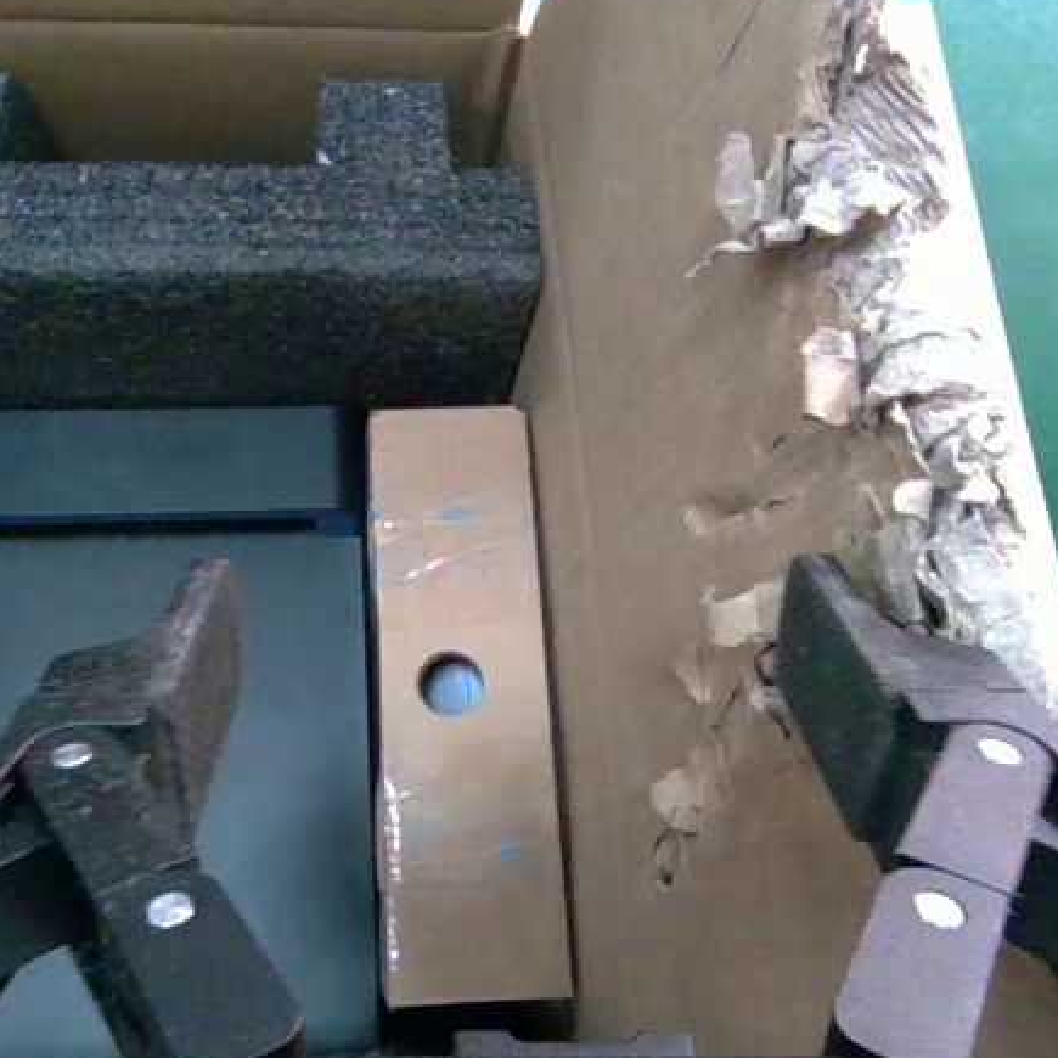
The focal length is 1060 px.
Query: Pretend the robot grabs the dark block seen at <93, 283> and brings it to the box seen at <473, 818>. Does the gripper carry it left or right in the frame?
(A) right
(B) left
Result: A
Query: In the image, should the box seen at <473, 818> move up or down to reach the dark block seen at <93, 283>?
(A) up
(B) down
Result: A
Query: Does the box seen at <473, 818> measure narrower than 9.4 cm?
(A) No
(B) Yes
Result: B
